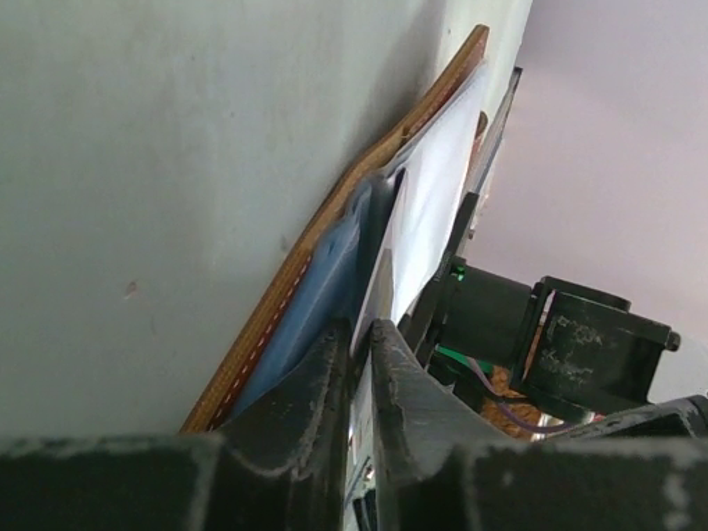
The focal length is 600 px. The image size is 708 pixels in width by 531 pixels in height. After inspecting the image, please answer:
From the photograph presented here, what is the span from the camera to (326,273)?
0.122m

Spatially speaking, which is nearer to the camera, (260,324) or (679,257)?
(260,324)

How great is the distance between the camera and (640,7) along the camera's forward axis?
0.546 m

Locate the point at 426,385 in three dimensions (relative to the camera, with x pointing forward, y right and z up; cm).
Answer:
(9.8, 1.2, -2.0)

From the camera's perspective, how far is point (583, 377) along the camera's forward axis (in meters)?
0.373

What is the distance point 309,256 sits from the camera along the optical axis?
120 mm

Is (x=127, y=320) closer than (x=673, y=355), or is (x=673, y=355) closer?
(x=127, y=320)

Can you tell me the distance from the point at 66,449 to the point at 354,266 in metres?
0.103

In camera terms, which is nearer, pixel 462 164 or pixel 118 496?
pixel 118 496

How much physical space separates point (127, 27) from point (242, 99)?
2.6 centimetres

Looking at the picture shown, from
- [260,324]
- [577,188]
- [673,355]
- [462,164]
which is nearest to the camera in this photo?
[260,324]

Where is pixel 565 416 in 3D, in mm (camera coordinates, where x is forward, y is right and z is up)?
(384, 137, -97)

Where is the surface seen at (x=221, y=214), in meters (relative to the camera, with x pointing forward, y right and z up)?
(0.084, -0.019, 0.007)

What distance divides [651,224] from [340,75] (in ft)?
2.168

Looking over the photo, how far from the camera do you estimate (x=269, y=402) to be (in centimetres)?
9.1

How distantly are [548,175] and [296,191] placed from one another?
62.9 cm

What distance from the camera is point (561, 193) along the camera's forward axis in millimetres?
693

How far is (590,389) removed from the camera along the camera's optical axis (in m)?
0.372

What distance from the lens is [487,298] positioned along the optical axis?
0.409 metres

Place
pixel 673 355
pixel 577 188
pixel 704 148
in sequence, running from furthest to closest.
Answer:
pixel 577 188 → pixel 704 148 → pixel 673 355

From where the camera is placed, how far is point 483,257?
30.33 inches

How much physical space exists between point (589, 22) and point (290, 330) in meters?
0.572

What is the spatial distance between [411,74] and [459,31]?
2.51 inches
